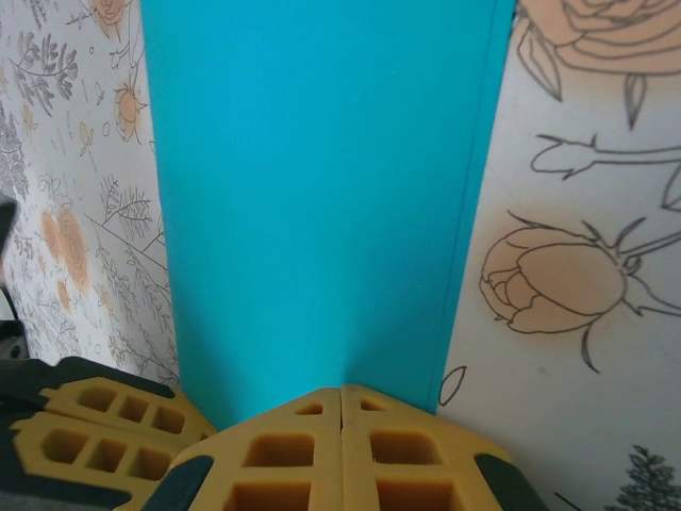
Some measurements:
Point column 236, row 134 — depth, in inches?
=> It's roughly 3.9 inches from the lens.
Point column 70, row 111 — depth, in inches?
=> It's roughly 7.1 inches from the lens.
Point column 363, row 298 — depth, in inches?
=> It's roughly 3.3 inches from the lens.
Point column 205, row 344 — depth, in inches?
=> It's roughly 5.3 inches from the lens.
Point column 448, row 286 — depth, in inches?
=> It's roughly 2.8 inches from the lens.
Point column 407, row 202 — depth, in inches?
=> It's roughly 2.8 inches from the lens.
